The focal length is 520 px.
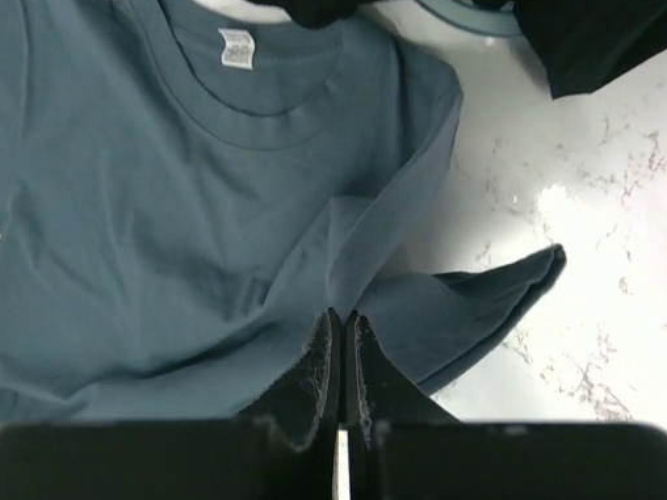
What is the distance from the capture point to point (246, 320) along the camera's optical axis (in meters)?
0.428

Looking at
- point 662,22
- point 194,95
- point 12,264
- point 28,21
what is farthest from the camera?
point 12,264

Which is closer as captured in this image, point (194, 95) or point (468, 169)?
point (468, 169)

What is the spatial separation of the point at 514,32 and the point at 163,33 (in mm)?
276

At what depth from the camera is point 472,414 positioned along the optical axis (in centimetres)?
38.3

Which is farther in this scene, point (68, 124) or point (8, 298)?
point (8, 298)

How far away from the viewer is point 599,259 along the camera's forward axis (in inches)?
13.22

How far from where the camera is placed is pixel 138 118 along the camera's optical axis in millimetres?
429

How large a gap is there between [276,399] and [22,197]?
0.490 metres

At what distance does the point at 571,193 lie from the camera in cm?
33.4

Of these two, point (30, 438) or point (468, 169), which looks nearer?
point (30, 438)

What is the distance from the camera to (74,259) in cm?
47.7

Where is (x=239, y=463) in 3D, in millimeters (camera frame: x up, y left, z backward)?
(-14, 6, -33)

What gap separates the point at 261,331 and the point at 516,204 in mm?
222

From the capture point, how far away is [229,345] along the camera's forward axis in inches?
17.21

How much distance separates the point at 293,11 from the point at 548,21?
0.465 feet

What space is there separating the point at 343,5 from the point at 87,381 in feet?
1.378

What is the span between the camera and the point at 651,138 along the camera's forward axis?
1.030 feet

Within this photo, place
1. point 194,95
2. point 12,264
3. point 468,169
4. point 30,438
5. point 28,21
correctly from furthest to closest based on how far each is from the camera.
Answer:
1. point 12,264
2. point 28,21
3. point 194,95
4. point 468,169
5. point 30,438

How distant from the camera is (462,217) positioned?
36.0 centimetres

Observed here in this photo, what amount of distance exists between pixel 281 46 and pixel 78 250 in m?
0.263

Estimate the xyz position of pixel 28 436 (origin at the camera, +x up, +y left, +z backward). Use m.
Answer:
(-0.012, 0.020, -0.034)

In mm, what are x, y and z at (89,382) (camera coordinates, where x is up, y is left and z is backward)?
(-128, 234, -498)
